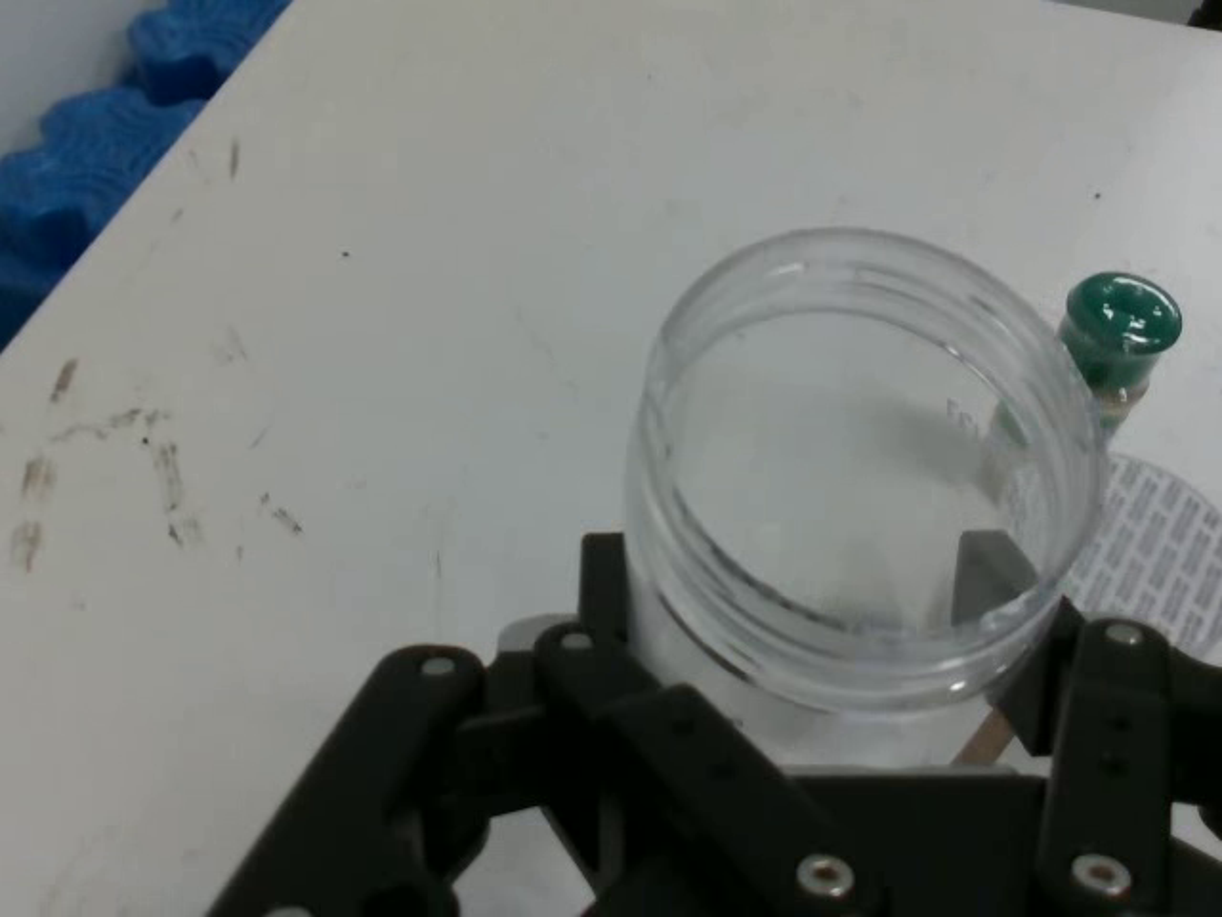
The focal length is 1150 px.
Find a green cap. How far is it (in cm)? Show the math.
Pixel: (1121, 319)
Edge pixels: (1076, 287), (1153, 364)
Apparent size = √((1153 - 1076)² + (364 - 287)²) = 109 px
Actual size ≈ 3.5 cm
Depth = focal length · actual size / apparent size = 1150 · 3.5 / 109 = 36.9 cm
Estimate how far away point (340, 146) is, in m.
0.582
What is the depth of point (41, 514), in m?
0.436
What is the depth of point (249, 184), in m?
0.561
